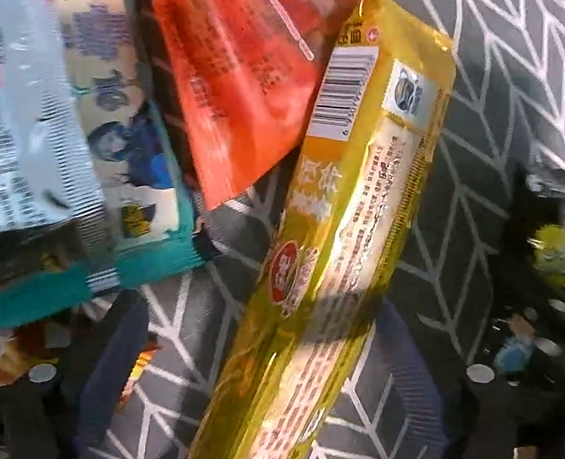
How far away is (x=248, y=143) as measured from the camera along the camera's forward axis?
0.117 metres

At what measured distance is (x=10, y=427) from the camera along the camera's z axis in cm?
5.5

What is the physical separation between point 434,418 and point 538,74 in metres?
0.163

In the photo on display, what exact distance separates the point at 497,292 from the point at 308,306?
0.324ft

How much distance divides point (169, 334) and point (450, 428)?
101mm

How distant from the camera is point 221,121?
0.379 feet

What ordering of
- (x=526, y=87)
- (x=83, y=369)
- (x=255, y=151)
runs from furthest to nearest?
(x=526, y=87)
(x=255, y=151)
(x=83, y=369)

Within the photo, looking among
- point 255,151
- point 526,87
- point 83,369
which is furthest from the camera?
point 526,87

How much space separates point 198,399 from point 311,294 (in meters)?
0.070

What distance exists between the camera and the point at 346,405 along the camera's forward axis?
0.151m

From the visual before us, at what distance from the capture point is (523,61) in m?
0.144

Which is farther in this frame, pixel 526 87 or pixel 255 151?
pixel 526 87

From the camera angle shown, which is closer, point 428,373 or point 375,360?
point 428,373

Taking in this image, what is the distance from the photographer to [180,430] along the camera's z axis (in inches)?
5.50

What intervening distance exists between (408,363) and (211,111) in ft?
0.307

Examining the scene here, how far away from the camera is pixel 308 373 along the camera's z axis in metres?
0.115

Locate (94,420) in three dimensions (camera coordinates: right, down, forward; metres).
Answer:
(-0.041, 0.044, 0.072)

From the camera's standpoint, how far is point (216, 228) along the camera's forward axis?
0.132 metres

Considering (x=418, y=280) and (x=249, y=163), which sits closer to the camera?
(x=249, y=163)

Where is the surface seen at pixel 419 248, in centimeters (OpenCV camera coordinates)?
(5.5, 0.8, 14.7)

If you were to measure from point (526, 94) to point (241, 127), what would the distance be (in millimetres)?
135

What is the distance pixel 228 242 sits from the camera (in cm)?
13.3

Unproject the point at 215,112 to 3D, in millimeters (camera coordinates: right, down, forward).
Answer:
(-21, -36, 115)
